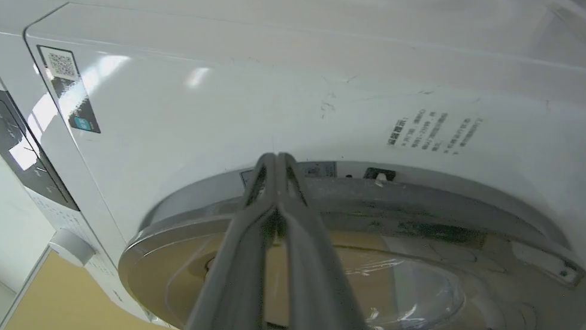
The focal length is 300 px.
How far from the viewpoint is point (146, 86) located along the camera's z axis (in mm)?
170

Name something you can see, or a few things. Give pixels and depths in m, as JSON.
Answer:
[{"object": "white knob", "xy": [67, 246], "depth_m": 0.343}, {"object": "dark control strip", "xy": [8, 136], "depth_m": 0.229}]

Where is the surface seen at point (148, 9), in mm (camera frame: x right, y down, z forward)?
(-98, -106, 187)

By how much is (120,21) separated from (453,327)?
0.47 m

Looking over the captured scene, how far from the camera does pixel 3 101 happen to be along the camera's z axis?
0.20 m

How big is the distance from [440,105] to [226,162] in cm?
14.3

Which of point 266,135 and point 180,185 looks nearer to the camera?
point 266,135

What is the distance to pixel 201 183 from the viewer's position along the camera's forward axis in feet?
0.76

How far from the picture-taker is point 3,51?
6.37 inches

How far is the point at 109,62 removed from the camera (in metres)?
0.16

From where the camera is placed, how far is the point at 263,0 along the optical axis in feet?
0.73

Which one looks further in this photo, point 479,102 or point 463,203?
point 463,203

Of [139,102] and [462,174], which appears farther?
[462,174]

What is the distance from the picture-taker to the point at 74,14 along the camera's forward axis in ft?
0.56

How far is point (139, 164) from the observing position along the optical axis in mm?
225

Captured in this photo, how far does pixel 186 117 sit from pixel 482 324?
1.260 feet

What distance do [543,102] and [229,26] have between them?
18.7 centimetres

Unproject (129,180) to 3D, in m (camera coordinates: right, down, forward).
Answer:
(-0.139, 0.014, 0.243)
